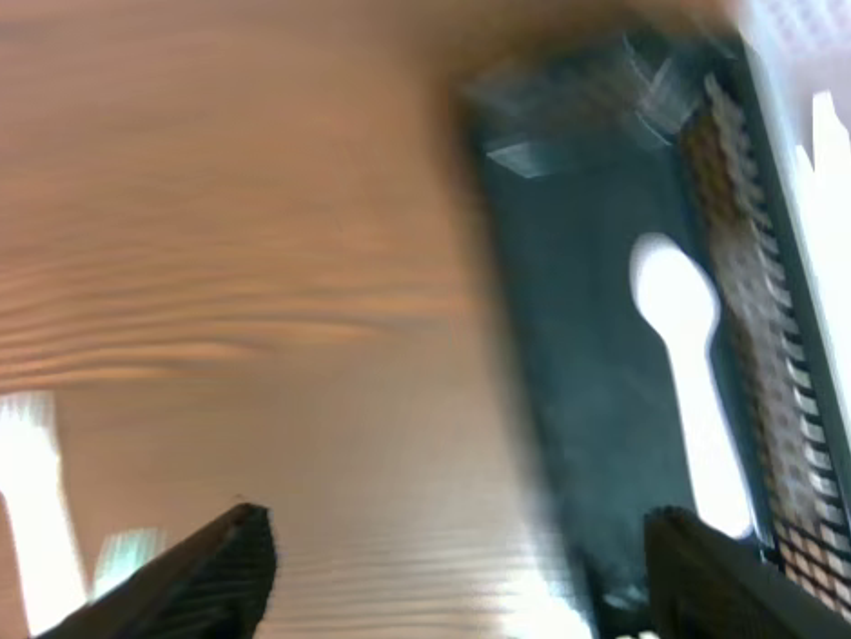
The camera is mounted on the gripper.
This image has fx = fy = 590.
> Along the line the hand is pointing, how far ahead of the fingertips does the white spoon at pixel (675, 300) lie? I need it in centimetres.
21.3
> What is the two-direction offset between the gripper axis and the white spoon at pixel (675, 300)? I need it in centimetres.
11.8 to the right and 5.1 down
